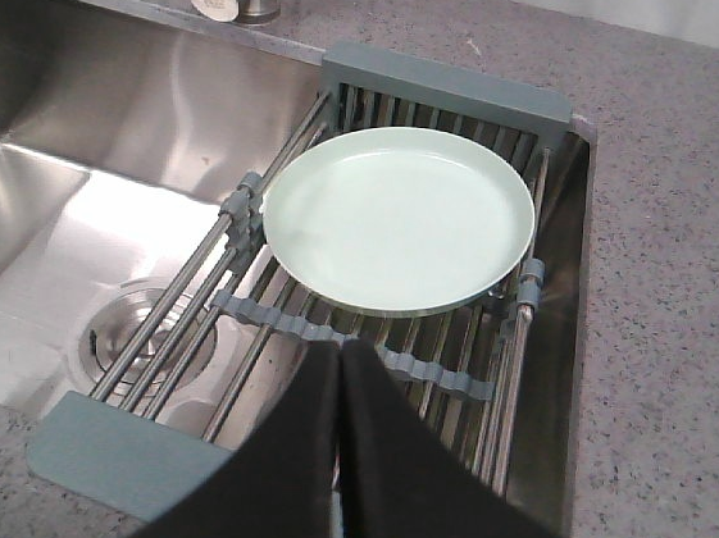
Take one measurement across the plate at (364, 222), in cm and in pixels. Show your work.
Actual size ≈ 17.0 cm
Endpoints: (264, 222), (533, 222)
Size in the image = 533 − 264 = 269 px
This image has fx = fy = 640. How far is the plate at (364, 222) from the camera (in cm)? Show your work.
Distance from the camera = focal length × actual size / size in the image = 640 × 17.0 / 269 = 40.4 cm
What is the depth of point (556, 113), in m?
0.452
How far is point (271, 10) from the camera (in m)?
0.521
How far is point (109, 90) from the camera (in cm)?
57.3
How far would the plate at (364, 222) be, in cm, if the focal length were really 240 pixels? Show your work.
Distance from the camera = focal length × actual size / size in the image = 240 × 17.0 / 269 = 15.2 cm
